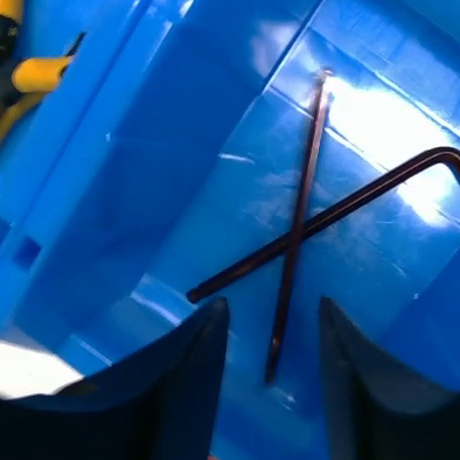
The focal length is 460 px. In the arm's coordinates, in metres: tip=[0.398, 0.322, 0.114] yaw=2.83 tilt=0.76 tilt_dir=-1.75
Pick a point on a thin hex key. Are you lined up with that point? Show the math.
Thin hex key: at (321, 104)
Where the gripper would land if lowered vertically: (302, 265)
Gap right in the image ~ 0.010 m
Gap up in the image ~ 0.081 m
Image right, in the arm's axes = (cos(yaw), sin(yaw)) = (cos(2.83), sin(2.83)) = (-0.952, 0.307)
Image up, in the arm's axes = (-sin(yaw), cos(yaw)) = (-0.307, -0.952)
Move = gap right * image right + gap up * image up = 0.010 * (-0.952, 0.307) + 0.081 * (-0.307, -0.952) = (-0.034, -0.074) m
Target = tip + move = (0.398, 0.322) + (-0.034, -0.074) = (0.364, 0.248) m
Length of the move = sqrt((-0.034)**2 + (-0.074)**2) = 0.081 m
Lined up (within 0.02 m)? 0.081 >= 0.02, so no
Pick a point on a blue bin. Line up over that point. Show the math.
Blue bin: at (153, 172)
Where the gripper would land if lowered vertically: (302, 265)
Gap right in the image ~ -0.050 m
Gap up in the image ~ 0.045 m
Image right, in the arm's axes = (cos(yaw), sin(yaw)) = (cos(2.83), sin(2.83)) = (-0.952, 0.307)
Image up, in the arm's axes = (-sin(yaw), cos(yaw)) = (-0.307, -0.952)
Move = gap right * image right + gap up * image up = -0.050 * (-0.952, 0.307) + 0.045 * (-0.307, -0.952) = (0.034, -0.058) m
Target = tip + move = (0.398, 0.322) + (0.034, -0.058) = (0.432, 0.264) m
Length of the move = sqrt(0.034**2 + (-0.058)**2) = 0.067 m
Lined up before the move (within 0.02 m)? 0.067 >= 0.02, so no
